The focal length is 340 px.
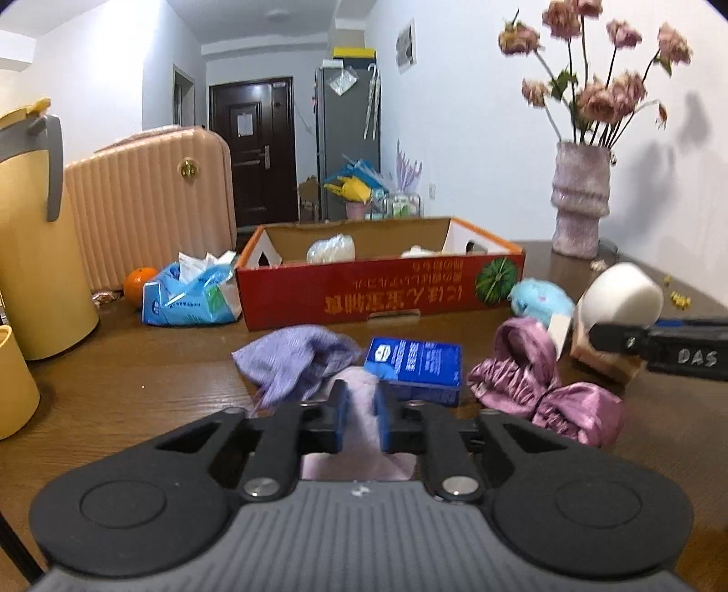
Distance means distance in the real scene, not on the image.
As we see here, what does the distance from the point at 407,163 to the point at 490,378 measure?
2274mm

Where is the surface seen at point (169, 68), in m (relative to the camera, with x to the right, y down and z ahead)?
(-1.853, -2.267, 2.288)

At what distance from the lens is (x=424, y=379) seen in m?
0.24

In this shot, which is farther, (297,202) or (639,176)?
(297,202)

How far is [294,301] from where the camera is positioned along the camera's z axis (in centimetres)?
34.5

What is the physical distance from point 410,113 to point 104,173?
2125mm

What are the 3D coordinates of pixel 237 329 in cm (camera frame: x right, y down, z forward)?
(-13.7, 2.8, 35.5)

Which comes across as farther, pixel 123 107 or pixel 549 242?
pixel 123 107

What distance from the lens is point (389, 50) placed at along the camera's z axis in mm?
2196

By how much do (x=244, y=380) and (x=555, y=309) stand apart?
31.3 cm

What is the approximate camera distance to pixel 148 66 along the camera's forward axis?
183.4 cm

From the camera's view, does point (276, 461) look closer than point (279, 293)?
Yes

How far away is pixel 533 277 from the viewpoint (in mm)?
497

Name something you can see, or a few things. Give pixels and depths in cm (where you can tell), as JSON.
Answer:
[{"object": "blue tissue pack", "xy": [191, 296], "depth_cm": 35.5}, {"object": "blue packet", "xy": [417, 364], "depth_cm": 25.1}, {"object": "pale lilac knit cloth", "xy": [364, 419], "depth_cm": 12.0}, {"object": "yellow jug", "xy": [37, 228]}, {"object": "yellow cup", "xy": [14, 383]}, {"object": "wooden table", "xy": [150, 378], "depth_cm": 27.0}]

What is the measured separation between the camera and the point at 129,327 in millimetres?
362

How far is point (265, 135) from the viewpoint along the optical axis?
13.505ft

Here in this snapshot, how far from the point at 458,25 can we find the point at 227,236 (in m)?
1.60

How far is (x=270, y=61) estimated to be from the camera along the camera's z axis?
11.922 feet
